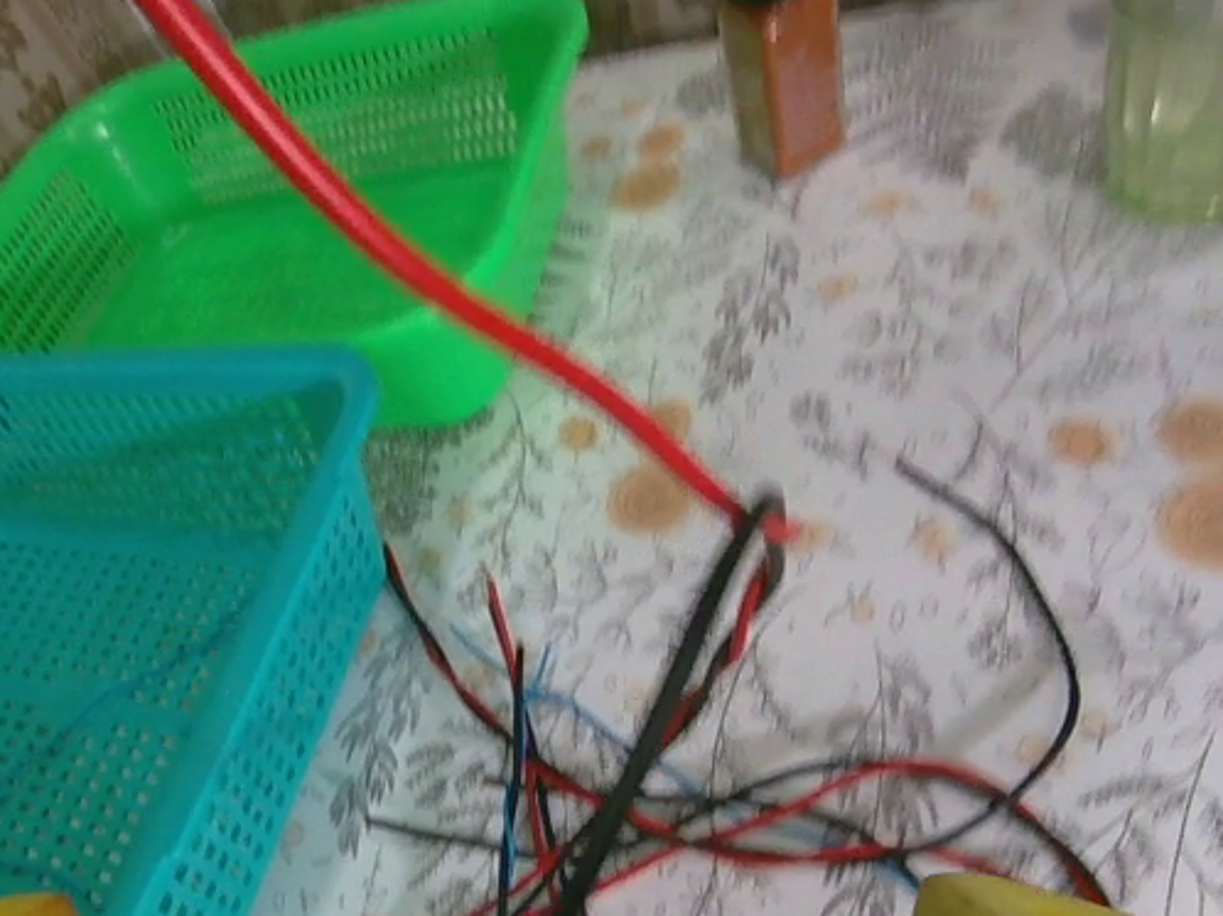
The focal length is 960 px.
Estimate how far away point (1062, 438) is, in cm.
36.2
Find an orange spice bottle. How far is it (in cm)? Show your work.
Location: (779, 35)
Edges: (732, 86), (840, 82)
Size in the image = √((840 − 732)² + (86 − 82)²) = 108 px
True size ≈ 5.1 cm
Distance from the camera = focal length × true size ÷ size in the image = 960 × 5.1 ÷ 108 = 45.3 cm
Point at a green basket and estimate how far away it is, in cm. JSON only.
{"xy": [141, 232], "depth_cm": 66.7}
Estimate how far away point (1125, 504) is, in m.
0.339
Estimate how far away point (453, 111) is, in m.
0.561
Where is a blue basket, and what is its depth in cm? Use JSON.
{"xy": [20, 629], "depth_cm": 50.9}
